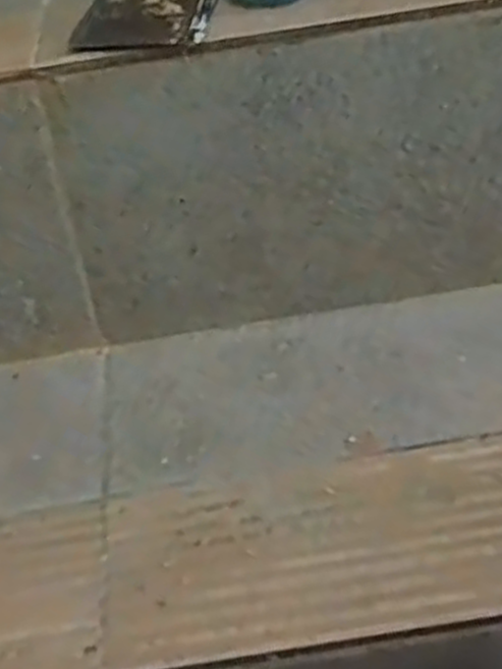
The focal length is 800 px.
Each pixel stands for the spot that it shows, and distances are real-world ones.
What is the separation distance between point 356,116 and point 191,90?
10.3cm

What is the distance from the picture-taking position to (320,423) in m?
0.516

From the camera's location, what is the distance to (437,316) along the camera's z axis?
22.61 inches

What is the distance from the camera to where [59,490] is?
0.494 meters

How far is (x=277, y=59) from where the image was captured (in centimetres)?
44.4

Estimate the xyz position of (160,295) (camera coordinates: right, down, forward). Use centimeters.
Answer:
(-6.2, -2.9, 55.3)

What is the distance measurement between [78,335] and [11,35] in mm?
210

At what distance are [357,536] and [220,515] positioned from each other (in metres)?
0.075

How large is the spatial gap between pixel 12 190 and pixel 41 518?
7.54 inches

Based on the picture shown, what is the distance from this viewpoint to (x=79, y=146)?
465 mm

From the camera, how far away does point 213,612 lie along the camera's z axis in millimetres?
436

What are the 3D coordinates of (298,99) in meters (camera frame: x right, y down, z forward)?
(0.029, -0.140, 0.462)

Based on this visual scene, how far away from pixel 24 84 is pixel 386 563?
1.050 feet

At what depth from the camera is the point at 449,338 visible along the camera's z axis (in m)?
0.557

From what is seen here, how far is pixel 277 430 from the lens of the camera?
1.692 ft

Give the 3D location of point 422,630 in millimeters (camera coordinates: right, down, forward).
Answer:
(80, 136, 424)

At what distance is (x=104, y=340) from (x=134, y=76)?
20.4cm

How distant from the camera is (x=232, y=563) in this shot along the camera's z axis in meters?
0.454

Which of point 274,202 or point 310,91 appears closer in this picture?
point 310,91

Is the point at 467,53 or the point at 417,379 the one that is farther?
the point at 417,379
